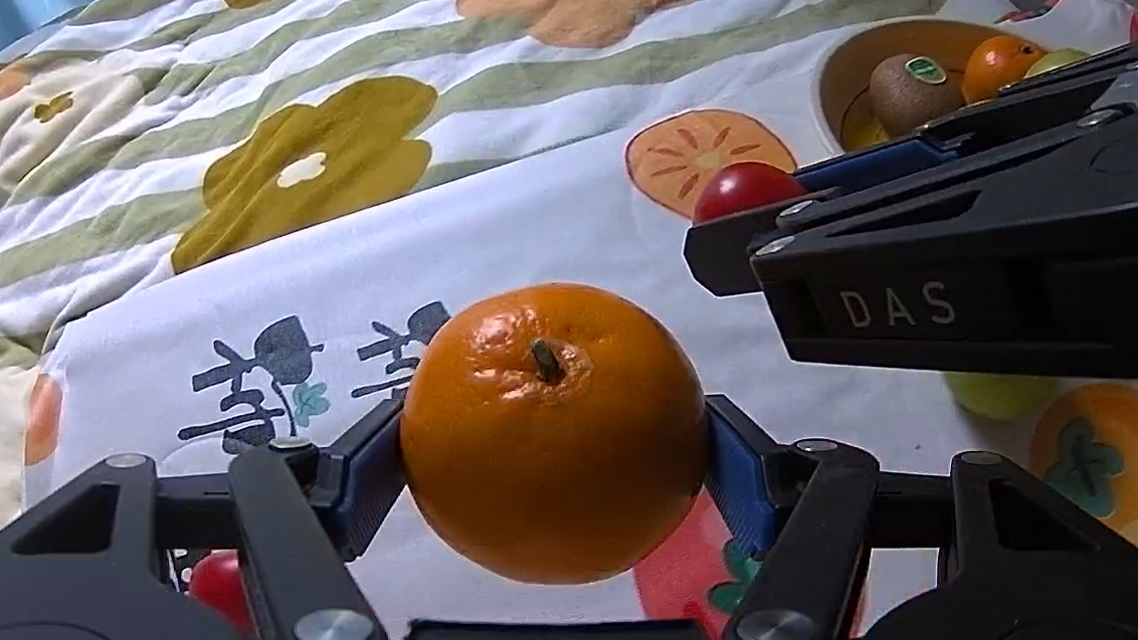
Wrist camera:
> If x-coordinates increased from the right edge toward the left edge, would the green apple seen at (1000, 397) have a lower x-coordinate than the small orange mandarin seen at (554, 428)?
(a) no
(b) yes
b
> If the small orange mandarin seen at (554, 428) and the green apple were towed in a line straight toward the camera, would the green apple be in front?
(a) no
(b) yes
a
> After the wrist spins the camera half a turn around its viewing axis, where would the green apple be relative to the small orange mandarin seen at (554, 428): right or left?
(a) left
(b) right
a
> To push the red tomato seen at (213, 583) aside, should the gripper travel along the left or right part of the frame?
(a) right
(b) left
b
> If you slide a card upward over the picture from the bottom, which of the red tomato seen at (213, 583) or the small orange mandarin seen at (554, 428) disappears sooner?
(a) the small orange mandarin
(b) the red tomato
b
